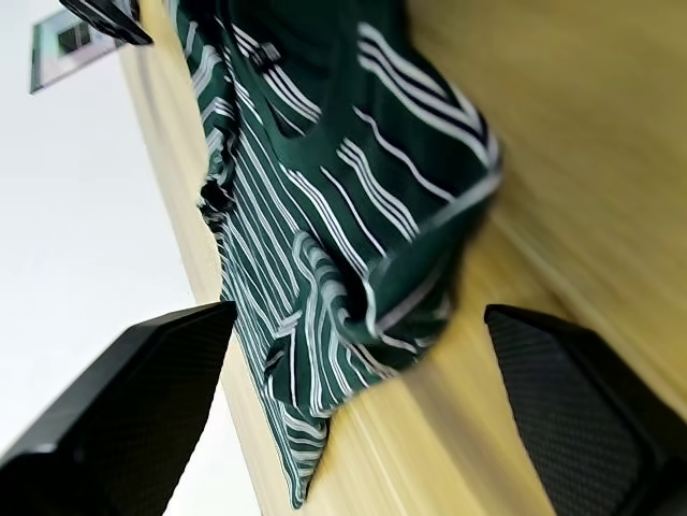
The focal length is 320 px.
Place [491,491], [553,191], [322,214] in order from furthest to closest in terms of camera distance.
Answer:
[322,214]
[491,491]
[553,191]

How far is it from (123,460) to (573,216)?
9.8 centimetres

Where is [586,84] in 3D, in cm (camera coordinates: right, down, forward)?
(4.8, -3.9, 6.5)

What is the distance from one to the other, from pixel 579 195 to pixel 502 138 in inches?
0.93

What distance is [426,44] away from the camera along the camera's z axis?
93 mm

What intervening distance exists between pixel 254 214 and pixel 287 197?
6.4 centimetres

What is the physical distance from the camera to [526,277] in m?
0.084

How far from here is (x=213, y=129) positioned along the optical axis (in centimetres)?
25.2

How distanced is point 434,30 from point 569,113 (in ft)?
0.155

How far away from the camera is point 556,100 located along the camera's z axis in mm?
70

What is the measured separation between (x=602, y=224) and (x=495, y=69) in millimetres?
45

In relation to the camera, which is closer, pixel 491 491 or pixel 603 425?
pixel 603 425

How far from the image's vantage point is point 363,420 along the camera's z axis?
0.558 feet

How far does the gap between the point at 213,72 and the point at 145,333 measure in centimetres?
24.2

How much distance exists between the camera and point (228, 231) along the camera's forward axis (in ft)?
0.993

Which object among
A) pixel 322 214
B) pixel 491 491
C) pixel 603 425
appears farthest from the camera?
pixel 322 214

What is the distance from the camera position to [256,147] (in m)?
0.215

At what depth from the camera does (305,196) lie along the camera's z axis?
0.164 meters

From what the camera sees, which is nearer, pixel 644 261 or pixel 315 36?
pixel 644 261

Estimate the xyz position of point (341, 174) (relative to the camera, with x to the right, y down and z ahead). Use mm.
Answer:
(-2, -43, 133)

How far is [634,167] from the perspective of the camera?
0.200ft

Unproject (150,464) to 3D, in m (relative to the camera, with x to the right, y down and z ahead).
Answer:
(-0.036, 0.033, 0.059)

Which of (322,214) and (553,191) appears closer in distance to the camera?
(553,191)
